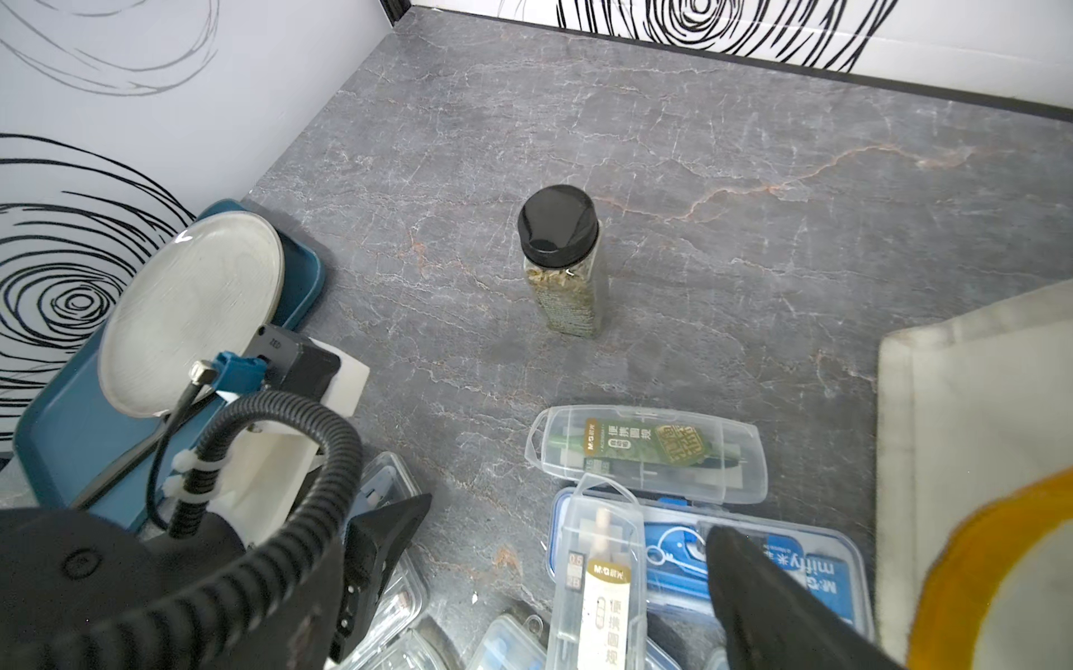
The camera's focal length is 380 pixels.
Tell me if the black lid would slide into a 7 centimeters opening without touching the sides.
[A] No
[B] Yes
B
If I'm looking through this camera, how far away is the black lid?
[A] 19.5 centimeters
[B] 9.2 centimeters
A
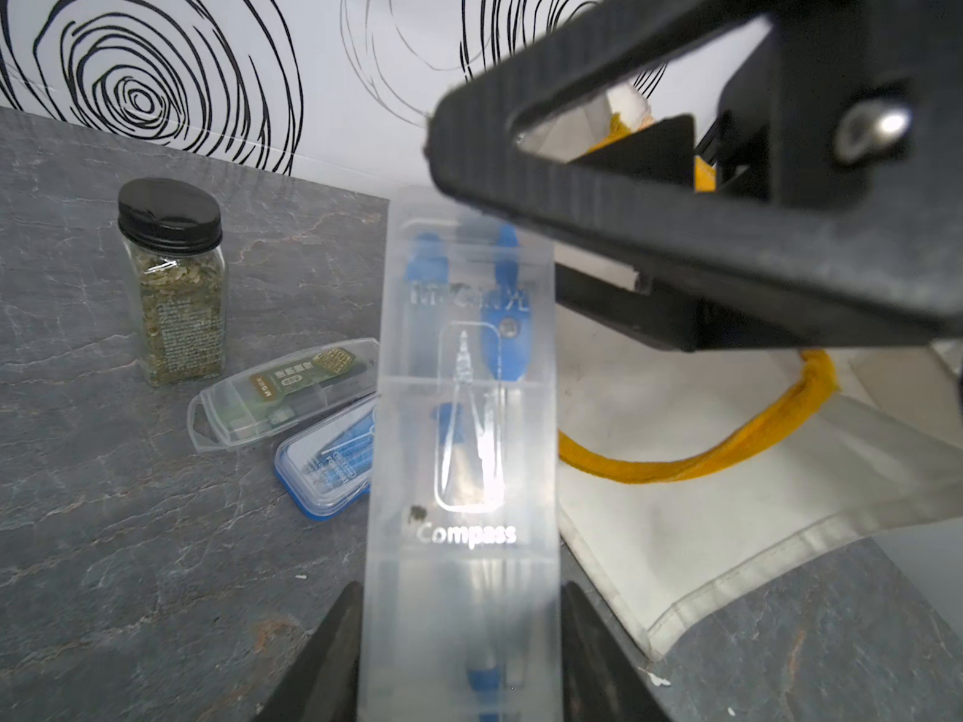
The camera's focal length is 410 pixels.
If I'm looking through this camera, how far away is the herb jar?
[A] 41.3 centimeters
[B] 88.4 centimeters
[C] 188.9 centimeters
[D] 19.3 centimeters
D
